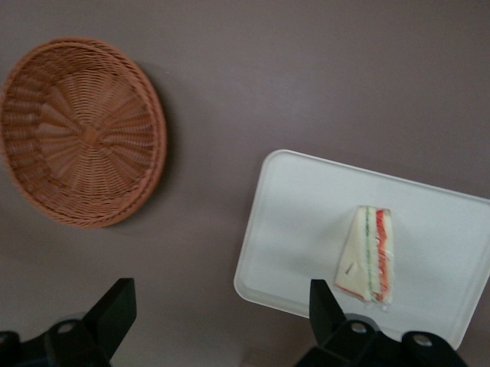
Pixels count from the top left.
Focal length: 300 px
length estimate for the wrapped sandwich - 14.0 cm
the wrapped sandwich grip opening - 7.3 cm
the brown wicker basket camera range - 50.2 cm
